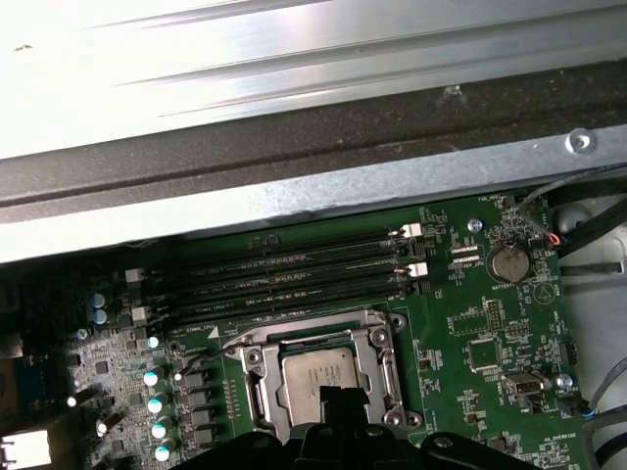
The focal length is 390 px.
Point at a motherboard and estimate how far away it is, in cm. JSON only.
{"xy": [188, 345], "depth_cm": 21.7}
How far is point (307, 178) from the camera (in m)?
0.071
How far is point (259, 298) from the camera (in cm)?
21.7
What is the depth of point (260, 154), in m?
0.070
